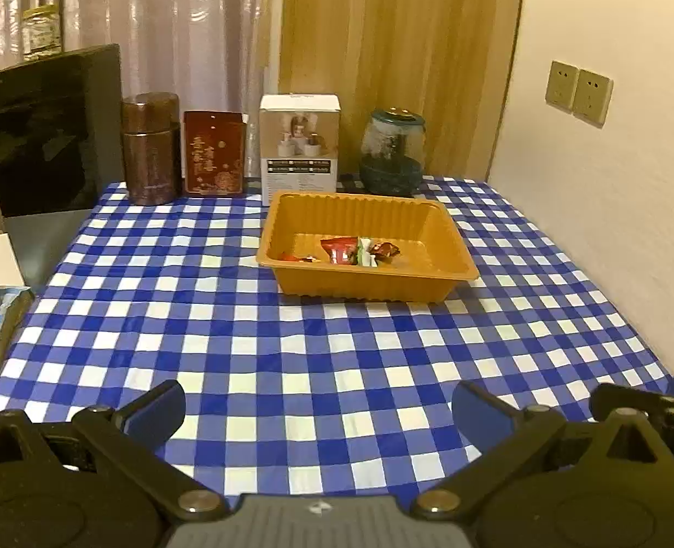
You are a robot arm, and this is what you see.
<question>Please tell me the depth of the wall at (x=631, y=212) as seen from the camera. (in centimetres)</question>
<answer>52 centimetres</answer>
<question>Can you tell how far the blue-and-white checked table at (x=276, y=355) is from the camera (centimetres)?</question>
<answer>44 centimetres</answer>
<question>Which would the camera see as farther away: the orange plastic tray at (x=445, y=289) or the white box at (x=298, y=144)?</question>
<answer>the white box</answer>
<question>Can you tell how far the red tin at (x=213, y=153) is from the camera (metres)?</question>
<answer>0.69 metres</answer>
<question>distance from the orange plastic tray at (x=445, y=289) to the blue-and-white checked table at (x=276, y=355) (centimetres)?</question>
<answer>23 centimetres</answer>
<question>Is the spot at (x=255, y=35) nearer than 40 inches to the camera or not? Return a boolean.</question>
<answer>false</answer>
